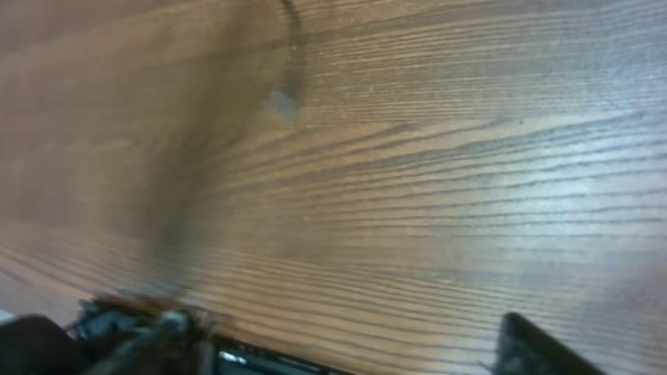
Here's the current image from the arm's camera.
Prompt: Do you think the spot at (283,68) or the spot at (412,360) is closer to the camera?
[a] the spot at (412,360) [b] the spot at (283,68)
Response: [a] the spot at (412,360)

Prompt: Depth estimate for the spot at (555,8), please.
[a] 0.278 metres [b] 0.131 metres [c] 0.591 metres [d] 0.062 metres
Response: [a] 0.278 metres

Prompt: Between the spot at (485,206) and the spot at (642,233), what's closest to the camera?
[a] the spot at (642,233) [b] the spot at (485,206)
Response: [a] the spot at (642,233)

Prompt: depth from camera for the spot at (618,52)
[a] 0.144 metres [b] 0.257 metres [c] 0.081 metres [d] 0.456 metres
Response: [b] 0.257 metres

